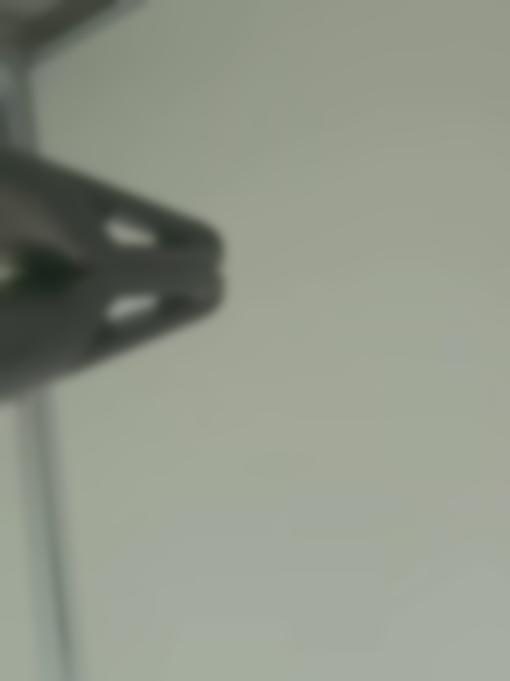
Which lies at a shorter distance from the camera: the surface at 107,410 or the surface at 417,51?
the surface at 417,51
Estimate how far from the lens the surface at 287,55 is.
69.9 centimetres
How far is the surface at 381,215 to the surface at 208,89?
24.5 centimetres
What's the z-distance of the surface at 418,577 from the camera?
64.9 centimetres
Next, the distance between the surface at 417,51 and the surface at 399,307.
23.0 centimetres
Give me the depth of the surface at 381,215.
65.4 centimetres
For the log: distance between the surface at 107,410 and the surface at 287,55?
43.7 centimetres
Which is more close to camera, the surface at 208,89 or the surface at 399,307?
the surface at 399,307
